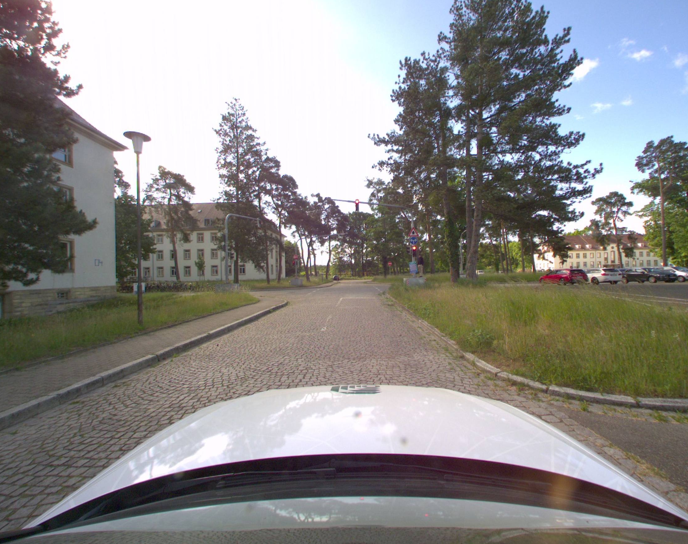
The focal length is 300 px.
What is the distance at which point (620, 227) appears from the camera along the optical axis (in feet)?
254

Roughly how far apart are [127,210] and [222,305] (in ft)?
104

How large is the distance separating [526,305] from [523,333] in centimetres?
294

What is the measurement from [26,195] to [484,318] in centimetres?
1411

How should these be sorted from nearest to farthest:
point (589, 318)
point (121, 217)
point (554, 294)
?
point (589, 318) < point (554, 294) < point (121, 217)

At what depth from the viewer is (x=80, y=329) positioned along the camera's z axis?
24.3 feet

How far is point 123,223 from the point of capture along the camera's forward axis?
35015 mm

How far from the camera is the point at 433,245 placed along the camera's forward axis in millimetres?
42659

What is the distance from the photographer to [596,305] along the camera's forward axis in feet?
22.0

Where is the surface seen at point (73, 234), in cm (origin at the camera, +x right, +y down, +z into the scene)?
(-889, -121, 1015)

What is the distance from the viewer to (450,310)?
8233 millimetres

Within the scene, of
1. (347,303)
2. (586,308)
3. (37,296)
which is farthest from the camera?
(37,296)

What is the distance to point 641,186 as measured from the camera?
64.1m

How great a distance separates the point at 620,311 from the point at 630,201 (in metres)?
101

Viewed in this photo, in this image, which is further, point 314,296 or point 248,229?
point 248,229

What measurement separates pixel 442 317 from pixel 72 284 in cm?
2425

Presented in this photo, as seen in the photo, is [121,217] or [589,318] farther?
[121,217]

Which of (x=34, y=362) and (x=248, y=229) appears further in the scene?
(x=248, y=229)

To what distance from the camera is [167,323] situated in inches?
368

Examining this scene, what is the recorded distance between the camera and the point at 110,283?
77.5 feet

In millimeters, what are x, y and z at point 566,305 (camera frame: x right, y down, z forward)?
(5888, 863, 7783)

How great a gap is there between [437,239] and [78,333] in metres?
42.7

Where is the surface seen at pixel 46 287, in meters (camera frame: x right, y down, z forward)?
(-18.11, 0.95, 18.83)
